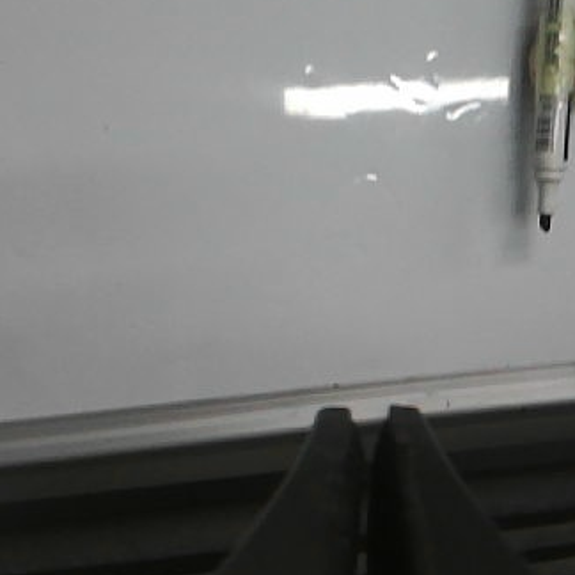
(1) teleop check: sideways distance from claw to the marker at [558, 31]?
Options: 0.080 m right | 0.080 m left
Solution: 0.080 m right
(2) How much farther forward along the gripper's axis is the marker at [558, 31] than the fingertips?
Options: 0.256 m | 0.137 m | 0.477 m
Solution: 0.256 m
